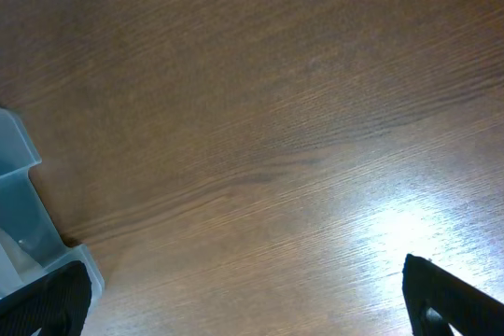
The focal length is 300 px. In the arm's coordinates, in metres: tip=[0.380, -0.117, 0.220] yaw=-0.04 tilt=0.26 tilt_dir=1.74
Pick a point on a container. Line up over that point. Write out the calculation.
Container: at (3, 247)
Where the gripper would land: (246, 162)
Offset right in the picture ≈ -0.204 m
Offset up in the picture ≈ -0.062 m
Picture right, in the arm's axes = (cos(yaw), sin(yaw)) = (cos(-0.04), sin(-0.04)) = (0.999, -0.040)
Picture up, in the arm's axes = (-sin(yaw), cos(yaw)) = (0.040, 0.999)
Move = offset right × picture right + offset up × picture up = -0.204 × (0.999, -0.040) + (-0.062) × (0.040, 0.999) = (-0.206, -0.054) m
Target = tip + move = (0.380, -0.117) + (-0.206, -0.054) = (0.174, -0.171) m
Distance to move = √((-0.206)² + (-0.054)²) = 0.213 m
Lined up before moving (within 0.02 m)? 0.213 ≥ 0.02, so no
